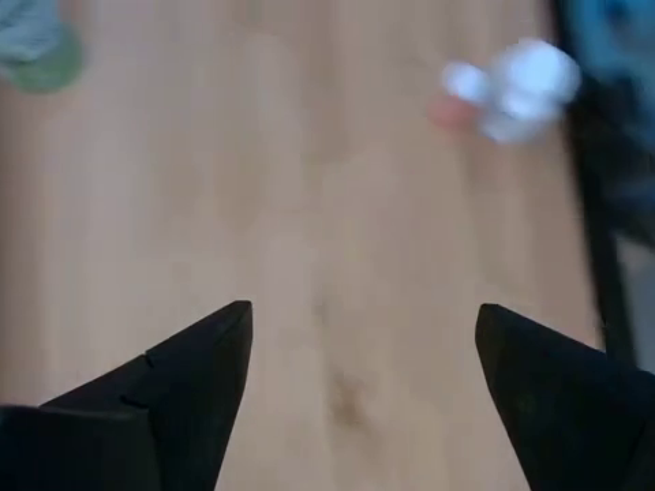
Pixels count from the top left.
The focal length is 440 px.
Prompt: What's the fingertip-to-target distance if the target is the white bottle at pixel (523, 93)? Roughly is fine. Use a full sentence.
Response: The white bottle at pixel (523, 93) is located 11 inches from the end effector's fingertips.

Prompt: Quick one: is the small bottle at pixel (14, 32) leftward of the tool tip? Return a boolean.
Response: true

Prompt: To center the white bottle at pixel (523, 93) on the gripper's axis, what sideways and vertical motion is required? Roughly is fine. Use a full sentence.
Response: The alignment correction needed for the white bottle at pixel (523, 93) in the tool frame is 5 inches right and 2 inches up.

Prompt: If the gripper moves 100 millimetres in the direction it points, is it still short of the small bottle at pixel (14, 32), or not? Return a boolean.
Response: true

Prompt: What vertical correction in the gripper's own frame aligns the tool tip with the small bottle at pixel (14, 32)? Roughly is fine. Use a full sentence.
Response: The up/down move of the end effector in its own frame that lines it up with the small bottle at pixel (14, 32) is 3 inches up.

